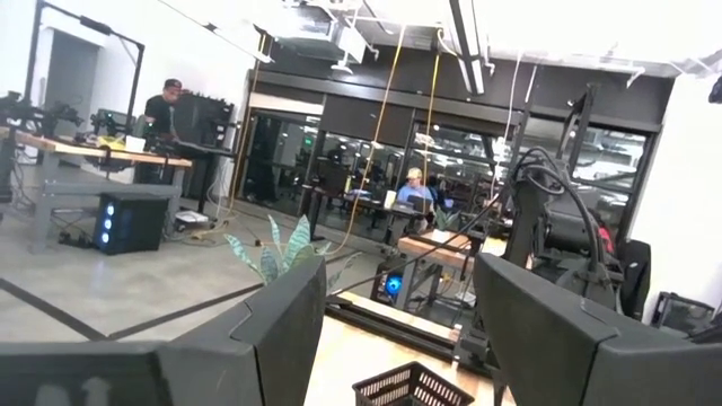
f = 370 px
Pixel <551, 344> and pixel <160, 215>: distance in cm? Round it. Spell it out.
Three hundred fifty-five centimetres

Pixel <196, 70> and pixel <302, 149>: distance in cm? Round it. Spell it out.
One hundred fifty-six centimetres

Pixel <292, 141> and pixel <626, 175>: distance in cm? Round it. Spell it out.
Three hundred ninety-five centimetres

How far off is pixel <292, 141> from whoever took this picture in cm? Round it. Spell it out.
Four hundred ninety-two centimetres

